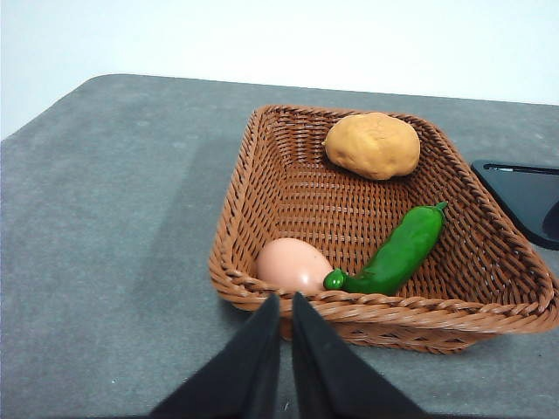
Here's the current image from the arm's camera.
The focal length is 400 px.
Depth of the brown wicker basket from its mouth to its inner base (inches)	2.2 in
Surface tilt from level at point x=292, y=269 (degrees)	20°
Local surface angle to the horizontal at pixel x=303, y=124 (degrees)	75°
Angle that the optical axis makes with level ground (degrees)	34°
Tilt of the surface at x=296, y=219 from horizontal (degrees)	2°
